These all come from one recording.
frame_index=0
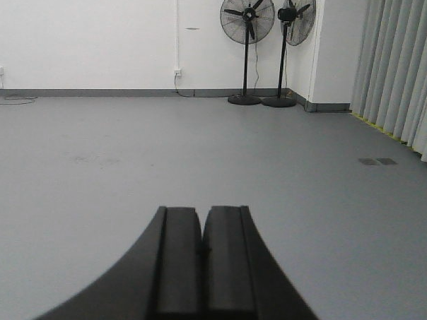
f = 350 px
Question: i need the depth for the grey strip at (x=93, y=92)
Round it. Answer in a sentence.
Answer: The grey strip at (x=93, y=92) has a depth from the camera of 4.1 m.

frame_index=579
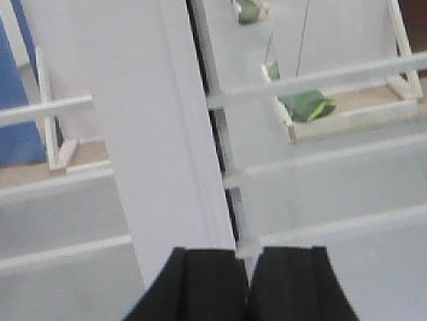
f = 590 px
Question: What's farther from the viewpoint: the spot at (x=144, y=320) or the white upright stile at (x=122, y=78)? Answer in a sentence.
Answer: Between the white upright stile at (x=122, y=78) and the spot at (x=144, y=320), the one that lies farther from the camera is the white upright stile at (x=122, y=78).

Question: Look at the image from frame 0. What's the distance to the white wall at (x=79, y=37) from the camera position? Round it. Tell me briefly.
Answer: The white wall at (x=79, y=37) sits 3.8 m from the camera.

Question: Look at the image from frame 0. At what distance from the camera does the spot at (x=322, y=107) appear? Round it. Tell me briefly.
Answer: The depth of the spot at (x=322, y=107) is 3.6 m.

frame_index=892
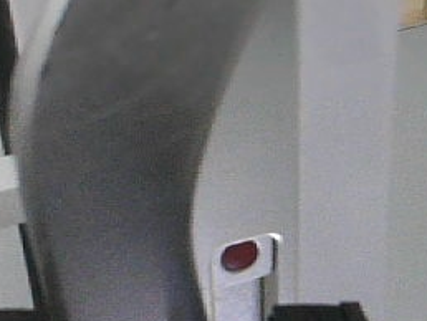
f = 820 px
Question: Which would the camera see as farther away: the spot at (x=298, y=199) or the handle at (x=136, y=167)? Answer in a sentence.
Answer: Checking the spot at (x=298, y=199) against the handle at (x=136, y=167), the farther from the camera turns out to be the spot at (x=298, y=199).

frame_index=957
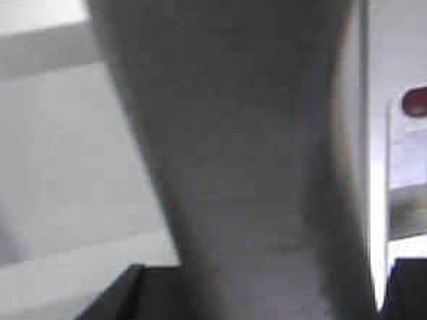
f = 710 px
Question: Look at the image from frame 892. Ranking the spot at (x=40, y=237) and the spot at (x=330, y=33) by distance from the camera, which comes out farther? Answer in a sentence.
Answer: Of the spot at (x=40, y=237) and the spot at (x=330, y=33), the camera is farther from the spot at (x=330, y=33).

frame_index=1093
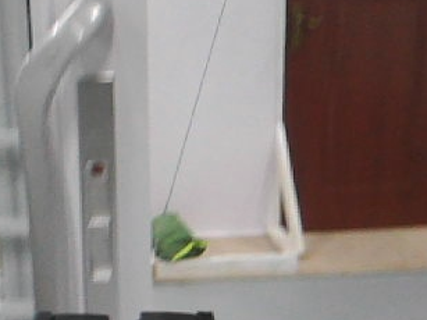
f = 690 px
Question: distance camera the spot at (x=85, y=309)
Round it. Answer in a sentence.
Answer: In this image, the depth of the spot at (x=85, y=309) is roughly 0.5 m.

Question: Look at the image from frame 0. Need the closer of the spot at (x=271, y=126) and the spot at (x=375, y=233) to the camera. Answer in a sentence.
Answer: Between the spot at (x=375, y=233) and the spot at (x=271, y=126), the nearer to the camera turns out to be the spot at (x=375, y=233).

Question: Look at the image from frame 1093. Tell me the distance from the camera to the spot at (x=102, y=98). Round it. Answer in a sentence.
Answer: From the lens, the spot at (x=102, y=98) is about 0.5 m away.

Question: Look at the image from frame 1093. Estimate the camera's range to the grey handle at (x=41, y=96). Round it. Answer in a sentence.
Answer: The grey handle at (x=41, y=96) appears at a camera distance of 0.4 m.

